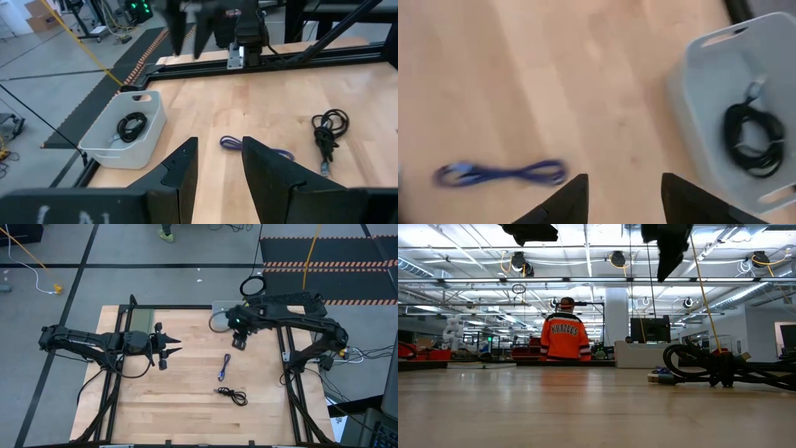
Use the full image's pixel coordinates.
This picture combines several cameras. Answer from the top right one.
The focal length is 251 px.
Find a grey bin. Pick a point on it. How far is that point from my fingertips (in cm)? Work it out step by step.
Where the fingertips would meet: at (624, 183), depth: about 10.9 cm
Grey bin: at (703, 101), depth: about 33.1 cm
Ahead = object depth - fingertip depth = 33.1 - 10.9 = 22.2 cm
Right of the fingertips: about 12.7 cm
Down from the fingertips: about -7.2 cm
Straight-line distance = sqrt(ahead^2 + right^2 + down^2) = sqrt(22.2^2 + 12.7^2 + (-7.2)^2) = 26.6 cm
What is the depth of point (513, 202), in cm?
30.4
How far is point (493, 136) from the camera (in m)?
0.306
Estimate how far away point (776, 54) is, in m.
0.293
